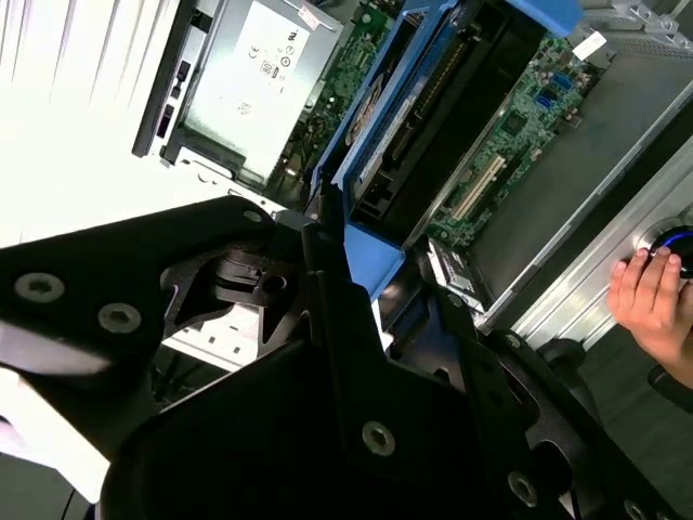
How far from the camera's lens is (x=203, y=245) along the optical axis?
0.090m

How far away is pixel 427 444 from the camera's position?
0.072 m

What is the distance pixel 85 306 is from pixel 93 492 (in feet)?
0.091

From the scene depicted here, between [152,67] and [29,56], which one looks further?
[29,56]

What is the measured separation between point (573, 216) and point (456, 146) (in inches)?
10.54

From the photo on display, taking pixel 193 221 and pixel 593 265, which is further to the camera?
pixel 593 265

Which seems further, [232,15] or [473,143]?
[232,15]

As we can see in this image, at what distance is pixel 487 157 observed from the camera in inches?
18.96

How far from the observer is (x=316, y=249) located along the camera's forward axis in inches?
4.21

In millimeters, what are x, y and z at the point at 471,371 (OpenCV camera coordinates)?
(27, 24, 91)

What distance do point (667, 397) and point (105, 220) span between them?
1.021 metres

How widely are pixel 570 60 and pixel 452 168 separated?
393 mm

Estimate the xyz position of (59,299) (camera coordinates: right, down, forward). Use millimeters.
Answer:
(-43, 6, 64)

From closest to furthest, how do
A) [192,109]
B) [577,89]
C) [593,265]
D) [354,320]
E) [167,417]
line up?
1. [167,417]
2. [354,320]
3. [192,109]
4. [577,89]
5. [593,265]

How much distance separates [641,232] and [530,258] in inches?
10.78

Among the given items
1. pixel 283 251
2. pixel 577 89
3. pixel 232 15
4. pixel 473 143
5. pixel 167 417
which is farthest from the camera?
pixel 577 89

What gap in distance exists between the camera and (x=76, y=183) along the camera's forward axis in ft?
1.703

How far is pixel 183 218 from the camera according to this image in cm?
9.3

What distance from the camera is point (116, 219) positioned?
543 millimetres

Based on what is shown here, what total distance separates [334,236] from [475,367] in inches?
1.94

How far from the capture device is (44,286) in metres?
0.065

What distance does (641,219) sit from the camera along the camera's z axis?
53.6cm

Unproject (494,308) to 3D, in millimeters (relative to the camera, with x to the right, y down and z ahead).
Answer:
(139, 47, 397)
